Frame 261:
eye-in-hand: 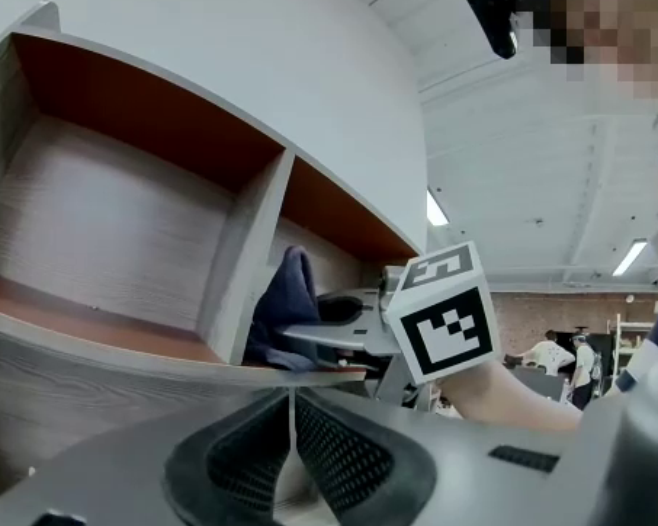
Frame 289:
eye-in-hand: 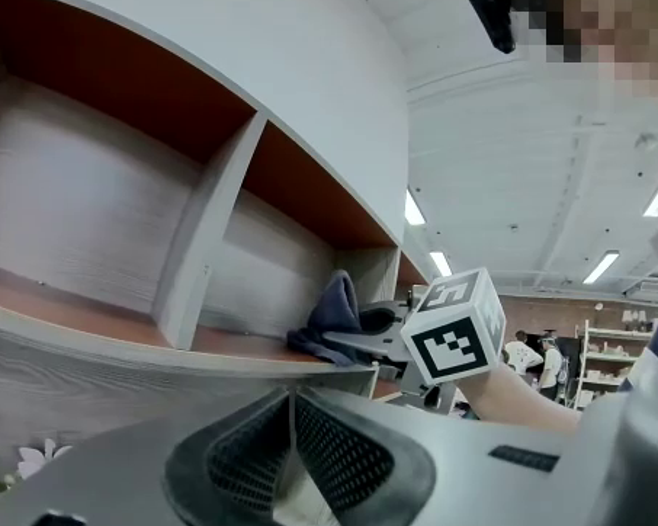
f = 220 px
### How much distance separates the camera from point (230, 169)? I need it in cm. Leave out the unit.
15.4

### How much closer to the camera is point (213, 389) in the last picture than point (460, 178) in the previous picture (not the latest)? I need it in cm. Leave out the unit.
200.5

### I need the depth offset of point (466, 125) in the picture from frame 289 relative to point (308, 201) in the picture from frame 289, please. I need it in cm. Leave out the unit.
129.9

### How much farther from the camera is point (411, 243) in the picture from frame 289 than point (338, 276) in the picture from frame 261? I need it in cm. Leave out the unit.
336.0

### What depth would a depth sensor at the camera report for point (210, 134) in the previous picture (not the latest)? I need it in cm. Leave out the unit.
18.3

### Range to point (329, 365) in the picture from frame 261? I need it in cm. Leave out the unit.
17.9

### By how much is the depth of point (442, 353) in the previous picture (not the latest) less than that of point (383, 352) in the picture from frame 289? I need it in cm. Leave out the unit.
7.9

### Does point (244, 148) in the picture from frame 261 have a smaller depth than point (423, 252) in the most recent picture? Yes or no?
yes

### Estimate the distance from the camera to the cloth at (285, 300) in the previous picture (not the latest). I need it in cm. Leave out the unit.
19.8

